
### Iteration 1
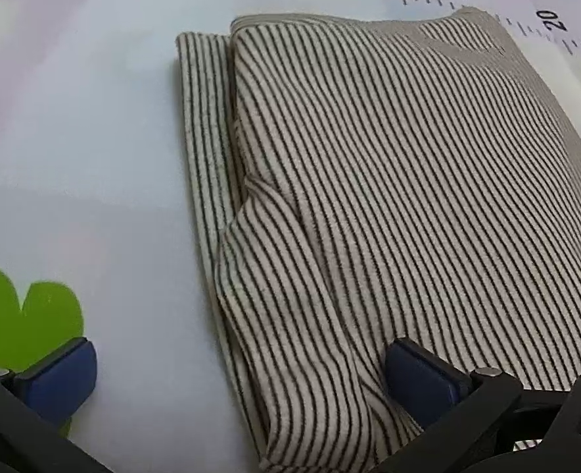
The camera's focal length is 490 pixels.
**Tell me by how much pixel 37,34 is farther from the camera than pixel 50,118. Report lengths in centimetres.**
3.3 cm.

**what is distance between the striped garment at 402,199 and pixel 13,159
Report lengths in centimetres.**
16.7 cm.


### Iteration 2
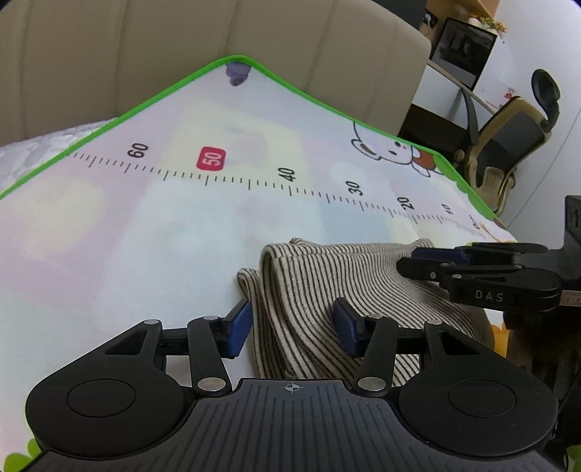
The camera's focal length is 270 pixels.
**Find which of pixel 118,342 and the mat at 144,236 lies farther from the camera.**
The mat at 144,236.

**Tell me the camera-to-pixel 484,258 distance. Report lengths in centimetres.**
19.5 cm.

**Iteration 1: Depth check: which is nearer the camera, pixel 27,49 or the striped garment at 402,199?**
The striped garment at 402,199.

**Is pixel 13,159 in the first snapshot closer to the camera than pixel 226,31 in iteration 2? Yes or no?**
Yes.

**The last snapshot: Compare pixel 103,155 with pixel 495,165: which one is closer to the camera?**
Pixel 103,155.

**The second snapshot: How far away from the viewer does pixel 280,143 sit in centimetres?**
40.5 cm.

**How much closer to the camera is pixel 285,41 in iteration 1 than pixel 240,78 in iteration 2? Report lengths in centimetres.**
19.6 cm.

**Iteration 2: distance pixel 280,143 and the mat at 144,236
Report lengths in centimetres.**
26.6 cm.

